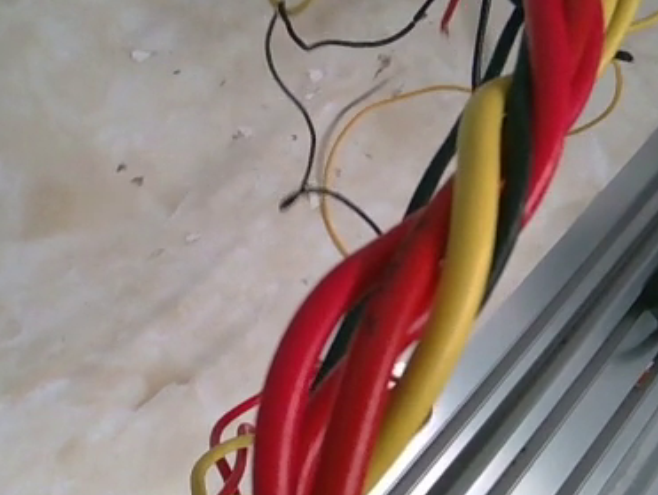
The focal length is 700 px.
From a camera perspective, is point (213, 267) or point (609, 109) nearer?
point (213, 267)

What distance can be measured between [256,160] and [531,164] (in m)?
0.254

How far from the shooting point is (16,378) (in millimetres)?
245

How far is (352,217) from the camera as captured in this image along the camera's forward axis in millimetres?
323

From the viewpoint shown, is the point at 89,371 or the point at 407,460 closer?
the point at 89,371

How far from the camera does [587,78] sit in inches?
2.60

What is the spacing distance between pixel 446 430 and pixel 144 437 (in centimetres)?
13.9

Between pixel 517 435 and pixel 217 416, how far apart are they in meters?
0.150

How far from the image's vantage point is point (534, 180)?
0.197 ft

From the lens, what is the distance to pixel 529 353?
353 millimetres

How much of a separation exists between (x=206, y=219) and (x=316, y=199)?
0.053 meters

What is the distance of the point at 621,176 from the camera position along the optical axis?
0.409 meters

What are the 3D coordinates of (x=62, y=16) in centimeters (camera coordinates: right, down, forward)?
(-10.9, -9.5, 28.1)

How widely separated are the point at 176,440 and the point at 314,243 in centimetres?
10.4

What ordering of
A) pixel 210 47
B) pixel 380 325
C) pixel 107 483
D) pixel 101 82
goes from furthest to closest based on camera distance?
pixel 210 47, pixel 101 82, pixel 107 483, pixel 380 325

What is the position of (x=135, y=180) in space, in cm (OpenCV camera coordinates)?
(-7.9, -2.7, 28.1)

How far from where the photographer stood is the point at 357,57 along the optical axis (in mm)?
343

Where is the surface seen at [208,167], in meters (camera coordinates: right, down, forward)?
(-0.052, -0.034, 0.297)

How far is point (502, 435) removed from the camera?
0.336 meters

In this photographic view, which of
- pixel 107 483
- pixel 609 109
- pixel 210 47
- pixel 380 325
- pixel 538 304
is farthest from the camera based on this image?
pixel 609 109

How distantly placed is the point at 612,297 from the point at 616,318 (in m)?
0.012

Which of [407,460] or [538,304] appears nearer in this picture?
[407,460]

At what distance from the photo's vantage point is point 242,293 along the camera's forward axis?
292mm
